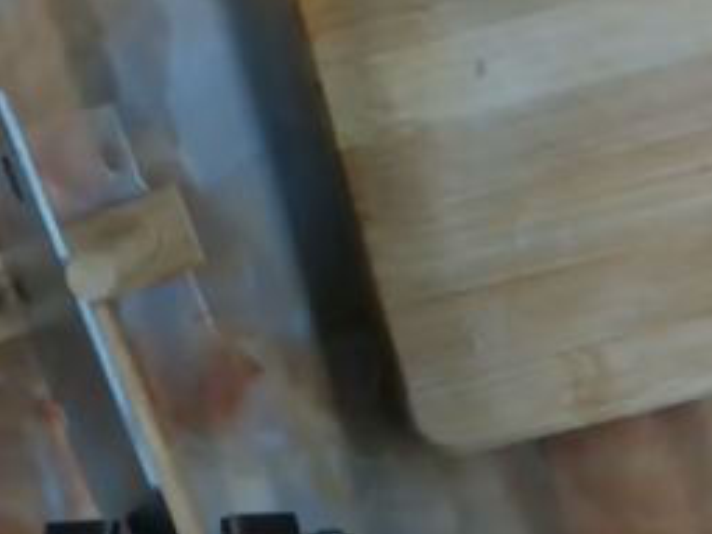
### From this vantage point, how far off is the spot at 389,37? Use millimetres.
303 millimetres

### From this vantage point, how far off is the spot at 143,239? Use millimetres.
311 millimetres

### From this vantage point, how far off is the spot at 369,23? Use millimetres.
302 millimetres

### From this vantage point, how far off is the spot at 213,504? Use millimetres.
331 millimetres

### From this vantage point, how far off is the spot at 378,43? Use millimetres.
303 millimetres

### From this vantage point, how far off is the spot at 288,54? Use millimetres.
318 millimetres

